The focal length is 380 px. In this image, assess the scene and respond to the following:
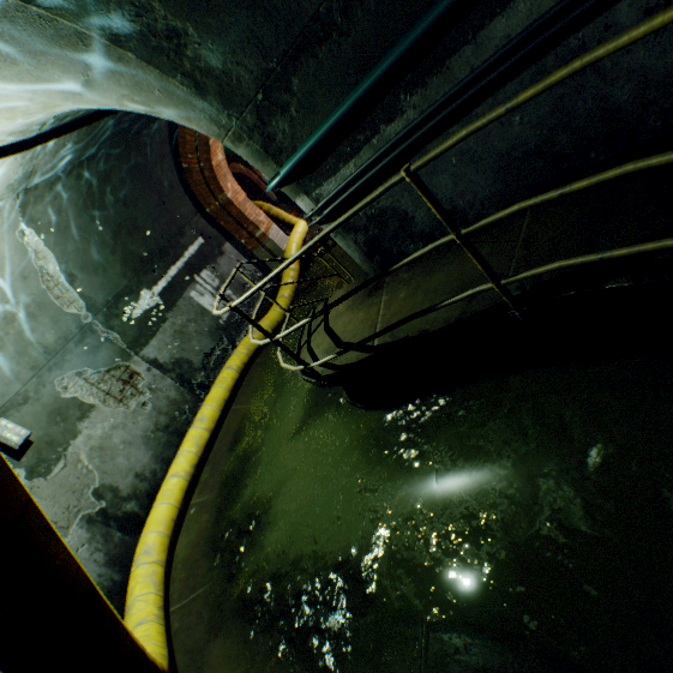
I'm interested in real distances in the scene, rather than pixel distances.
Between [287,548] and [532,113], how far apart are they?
480 cm

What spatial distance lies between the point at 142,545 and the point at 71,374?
9.23 ft

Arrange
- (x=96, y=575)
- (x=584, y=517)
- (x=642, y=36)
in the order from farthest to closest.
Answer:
(x=96, y=575), (x=584, y=517), (x=642, y=36)

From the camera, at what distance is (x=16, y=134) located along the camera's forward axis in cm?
398

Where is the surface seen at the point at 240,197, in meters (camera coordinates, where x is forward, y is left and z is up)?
(9.94, 2.50, 3.64)

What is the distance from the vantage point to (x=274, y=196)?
30516 millimetres

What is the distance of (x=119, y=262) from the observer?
23.7 ft

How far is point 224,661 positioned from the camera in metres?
3.62

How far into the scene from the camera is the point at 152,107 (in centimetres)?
343

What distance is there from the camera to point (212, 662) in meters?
3.67

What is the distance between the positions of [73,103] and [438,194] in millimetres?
3409

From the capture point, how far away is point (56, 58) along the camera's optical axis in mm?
2819

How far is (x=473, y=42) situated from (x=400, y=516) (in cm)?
385

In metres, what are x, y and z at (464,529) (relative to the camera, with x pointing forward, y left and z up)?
(3.01, -0.99, -1.49)

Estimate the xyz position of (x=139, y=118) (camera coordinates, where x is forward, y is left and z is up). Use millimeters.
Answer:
(6323, 3282, 3644)

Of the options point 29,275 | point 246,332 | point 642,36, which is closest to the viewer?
point 642,36

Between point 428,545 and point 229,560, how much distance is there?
9.12 feet

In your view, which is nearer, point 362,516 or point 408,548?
point 408,548

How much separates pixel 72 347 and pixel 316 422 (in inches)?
162

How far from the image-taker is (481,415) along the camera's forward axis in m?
3.57

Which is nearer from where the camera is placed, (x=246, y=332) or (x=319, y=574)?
(x=319, y=574)

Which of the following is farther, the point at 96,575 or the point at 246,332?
the point at 246,332

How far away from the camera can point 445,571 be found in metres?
2.91
